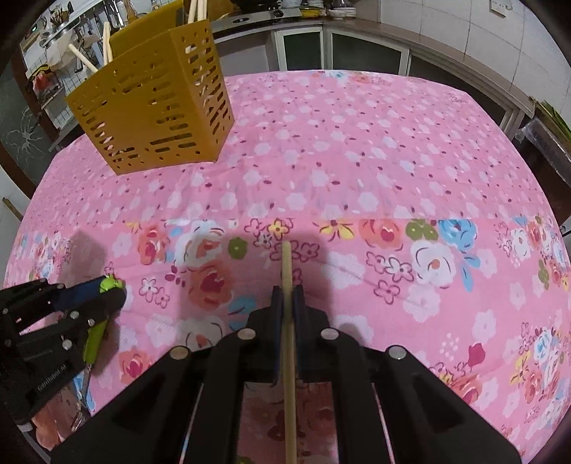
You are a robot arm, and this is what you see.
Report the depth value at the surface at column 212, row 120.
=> 174 millimetres.
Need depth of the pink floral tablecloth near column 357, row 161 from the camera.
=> 171 millimetres.
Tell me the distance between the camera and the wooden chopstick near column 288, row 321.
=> 106 millimetres.
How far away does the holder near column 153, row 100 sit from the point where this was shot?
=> 130 millimetres.
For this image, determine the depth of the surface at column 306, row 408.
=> 92 millimetres.
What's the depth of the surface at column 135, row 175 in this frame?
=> 198 millimetres.
